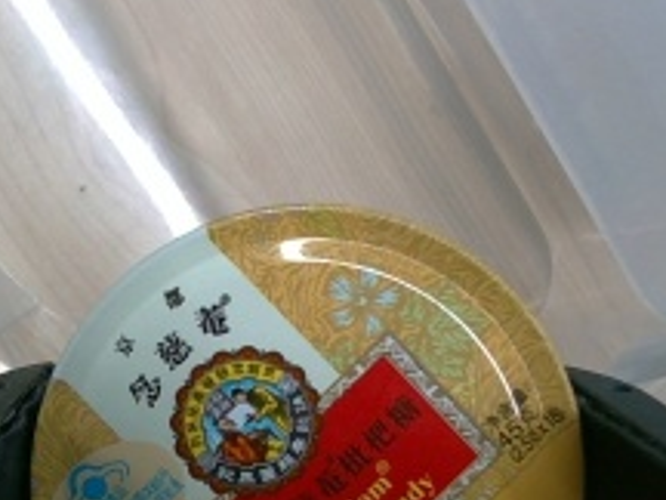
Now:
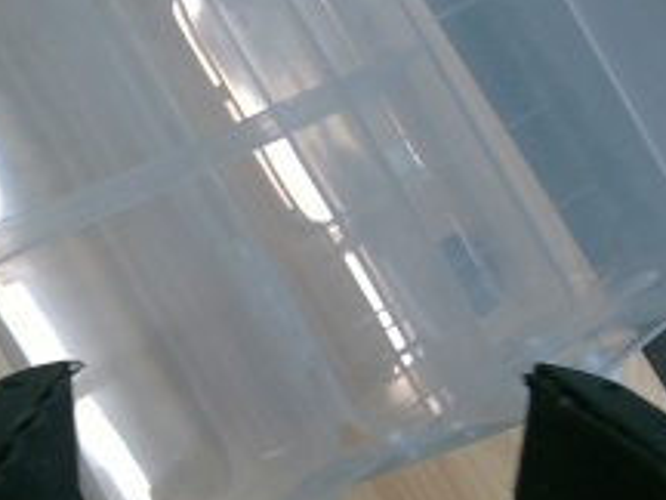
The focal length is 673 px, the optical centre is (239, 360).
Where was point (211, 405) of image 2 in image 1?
[524, 179]
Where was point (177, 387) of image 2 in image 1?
[479, 153]
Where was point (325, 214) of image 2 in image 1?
out of view
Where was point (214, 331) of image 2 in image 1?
[524, 77]
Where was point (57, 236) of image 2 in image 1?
out of view
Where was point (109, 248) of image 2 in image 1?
out of view
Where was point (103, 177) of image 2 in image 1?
out of view
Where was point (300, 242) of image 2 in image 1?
out of view
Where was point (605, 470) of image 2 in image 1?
on the gripper
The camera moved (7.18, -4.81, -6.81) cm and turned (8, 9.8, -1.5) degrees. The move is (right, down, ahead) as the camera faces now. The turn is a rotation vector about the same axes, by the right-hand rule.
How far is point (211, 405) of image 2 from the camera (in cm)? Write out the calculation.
In image 1: (524, 179)
Lens distortion: small
With the camera's turn undone = (524, 179) rotated by (-8, -9.8, 1.5) degrees = (394, 289)
Shift in x = 394 - 211 = 183 px
Pixels from centre = 394 - 239 = 155 px
Depth = (focal length · move right - pixels from centre · move ahead) / shift = (673 · 7.18 - 155 · (-6.81)) / 183 = (4832.14 - (-1055.55)) / 183 = 5887.69 / 183 = 32.2 cm
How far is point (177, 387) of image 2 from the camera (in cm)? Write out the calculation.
In image 1: (479, 153)
Lens distortion: small
With the camera's turn undone = (479, 153) rotated by (-8, -9.8, 1.5) degrees = (354, 263)
Shift in x = 354 - 177 = 177 px
Pixels from centre = 354 - 239 = 115 px
Depth = (focal length · move right - pixels from centre · move ahead) / shift = (673 · 7.18 - 115 · (-6.81)) / 177 = (4832.14 - (-783.15)) / 177 = 5615.29 / 177 = 31.7 cm
